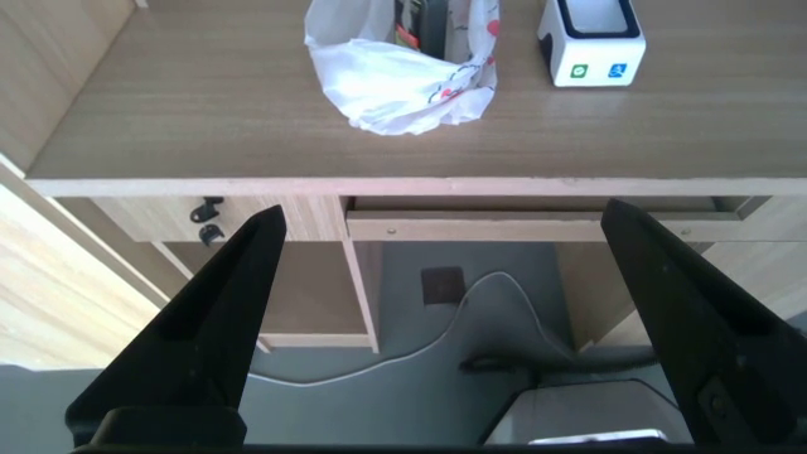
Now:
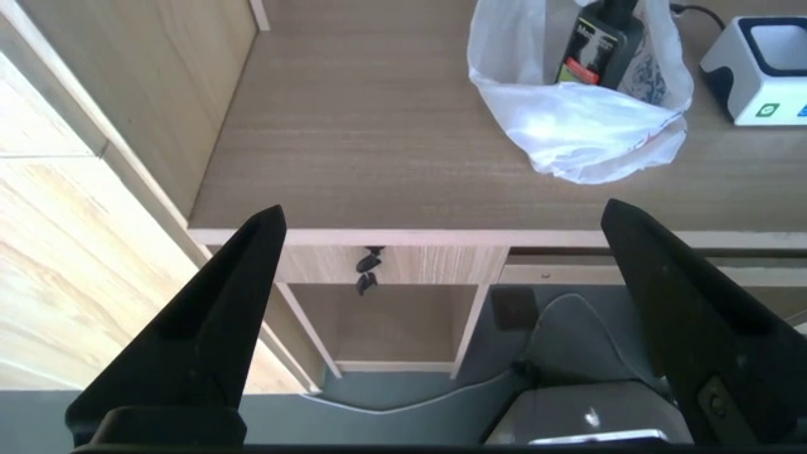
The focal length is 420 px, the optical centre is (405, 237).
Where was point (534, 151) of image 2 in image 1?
[343, 106]
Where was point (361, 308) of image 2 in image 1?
[287, 284]
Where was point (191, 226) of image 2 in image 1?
[29, 177]
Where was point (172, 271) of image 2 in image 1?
[25, 224]
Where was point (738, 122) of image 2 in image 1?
[557, 84]
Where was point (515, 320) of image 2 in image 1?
[441, 298]
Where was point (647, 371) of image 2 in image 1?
[565, 344]
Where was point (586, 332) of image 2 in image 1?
[510, 307]
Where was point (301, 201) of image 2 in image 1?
[137, 155]
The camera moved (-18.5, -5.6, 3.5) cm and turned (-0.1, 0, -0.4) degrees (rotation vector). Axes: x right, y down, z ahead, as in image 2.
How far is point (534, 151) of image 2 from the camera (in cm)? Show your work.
In image 1: (343, 106)
Lens distortion: small
With the camera's turn undone = (343, 106) rotated by (0.1, 0, 0.4) degrees = (344, 105)
Shift in x = 344 - 534 = -190 px
Pixels from centre = 344 - 405 = -61 px
Depth = (focal length × move right - pixels from centre × move ahead) / shift = (420 × (-18.5) - (-61) × 3.5) / (-190) = (-7770 - (-213.5)) / (-190) = -7556.5 / (-190) = 39.8 cm
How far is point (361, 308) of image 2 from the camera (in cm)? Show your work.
In image 1: (287, 284)
Lens distortion: small
With the camera's turn undone = (287, 284) rotated by (0.1, 0, 0.4) degrees = (287, 282)
Shift in x = 287 - 361 = -74 px
Pixels from centre = 287 - 405 = -118 px
Depth = (focal length × move right - pixels from centre × move ahead) / shift = (420 × (-18.5) - (-118) × 3.5) / (-74) = (-7770 - (-413)) / (-74) = -7357 / (-74) = 99.4 cm
